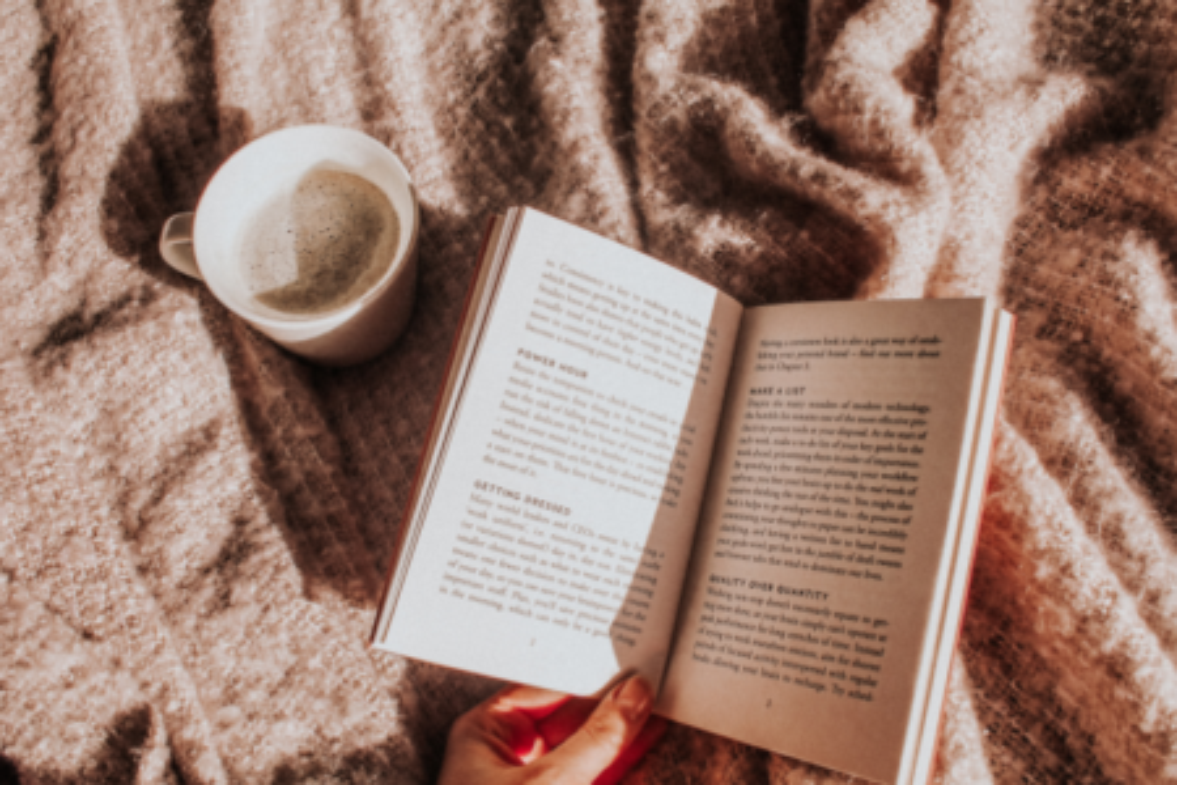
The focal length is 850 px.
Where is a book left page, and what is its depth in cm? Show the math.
Position in the image: (568, 467)
Edges: (506, 676), (631, 252)
Apparent span = √((631 − 506)² + (676 − 252)²) = 442 px
Physical span ≈ 18.3 cm
Depth = focal length × physical span / apparent span = 850 × 18.3 / 442 = 35.2 cm
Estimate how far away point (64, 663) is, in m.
0.37
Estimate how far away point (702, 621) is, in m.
0.36
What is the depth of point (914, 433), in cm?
33.4
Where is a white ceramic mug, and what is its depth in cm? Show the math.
Position in the image: (265, 184)
Edges: (215, 176), (406, 320)
Apparent span = √((406 − 215)² + (320 − 176)²) = 239 px
Physical span ≈ 10.5 cm
Depth = focal length × physical span / apparent span = 850 × 10.5 / 239 = 37.3 cm
